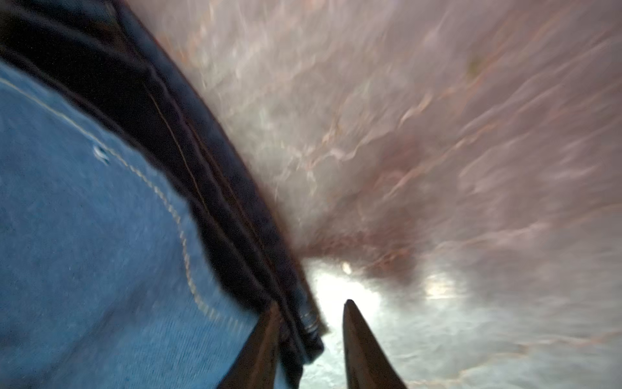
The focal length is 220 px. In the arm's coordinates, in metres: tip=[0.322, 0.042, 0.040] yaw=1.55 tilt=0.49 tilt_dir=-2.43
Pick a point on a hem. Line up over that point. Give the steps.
Hem: at (303, 323)
Spot straight below the gripper: (320, 283)
Offset right in the picture ~ -0.010 m
Offset up in the picture ~ -0.023 m
Picture right, in the arm's axes = (cos(yaw), sin(yaw)) = (cos(1.55), sin(1.55)) = (0.021, 1.000)
Picture up, in the arm's axes = (-sin(yaw), cos(yaw)) = (-1.000, 0.021)
Move = offset right * picture right + offset up * picture up = -0.010 * (0.021, 1.000) + (-0.023) * (-1.000, 0.021) = (0.023, -0.010) m
Target = tip + move = (0.322, 0.042) + (0.023, -0.010) = (0.345, 0.032) m
Length of the move = sqrt(0.023**2 + (-0.010)**2) = 0.025 m
Already lined up (within 0.02 m)? 0.025 >= 0.02, so no
